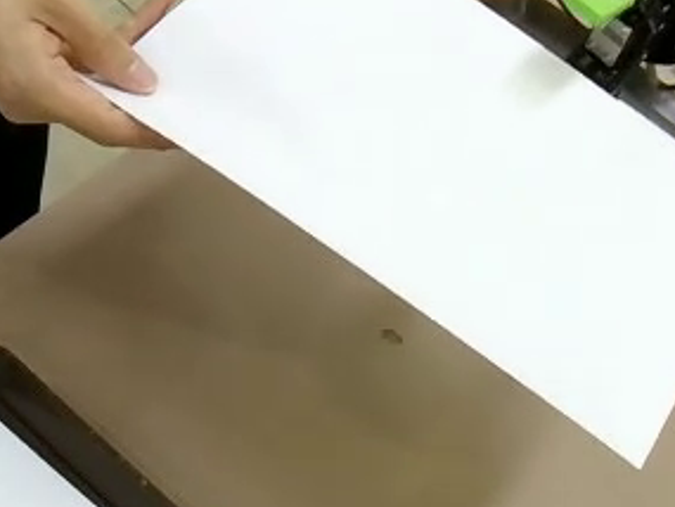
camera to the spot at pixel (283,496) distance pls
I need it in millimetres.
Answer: Approx. 497 mm
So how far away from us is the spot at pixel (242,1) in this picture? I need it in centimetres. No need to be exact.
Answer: Approx. 44 cm
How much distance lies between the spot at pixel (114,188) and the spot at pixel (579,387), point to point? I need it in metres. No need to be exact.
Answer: Approx. 0.38 m
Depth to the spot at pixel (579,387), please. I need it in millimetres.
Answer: Approx. 360 mm
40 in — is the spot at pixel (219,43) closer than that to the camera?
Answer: Yes
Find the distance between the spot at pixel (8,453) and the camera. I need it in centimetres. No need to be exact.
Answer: Approx. 45 cm
